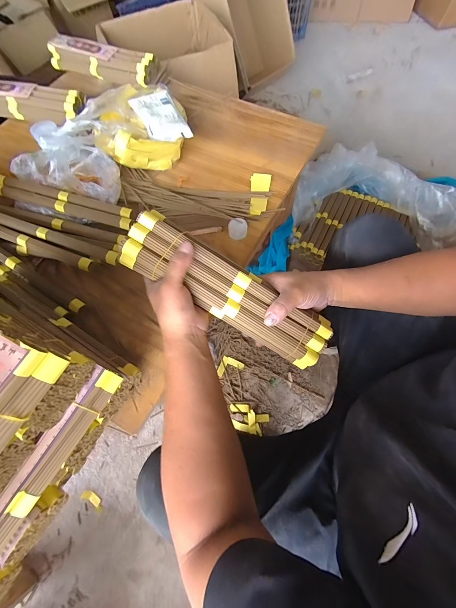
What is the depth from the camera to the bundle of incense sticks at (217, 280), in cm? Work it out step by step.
Opposite edges: (128, 230), (321, 352)
Physical size across the line of sight ≈ 32.6 cm
Size in pixels = √((321 − 128)² + (352 − 230)²) = 228 px
Focal length ≈ 260 px
Distance = focal length × physical size / size in pixels = 260 × 32.6 / 228 = 37.2 cm
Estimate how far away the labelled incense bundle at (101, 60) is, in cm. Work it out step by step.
Opposite edges: (48, 50), (148, 73)
Physical size across the line of sight ≈ 28.7 cm
Size in pixels = √((148 − 48)² + (73 − 50)²) = 103 px
Distance = focal length × physical size / size in pixels = 260 × 28.7 / 103 = 72.4 cm
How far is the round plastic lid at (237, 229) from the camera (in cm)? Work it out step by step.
Opposite edges: (237, 217), (237, 240)
Physical size across the line of sight ≈ 4.6 cm
Size in pixels = 240 − 217 = 23 px
Distance = focal length × physical size / size in pixels = 260 × 4.6 / 23 = 52.0 cm
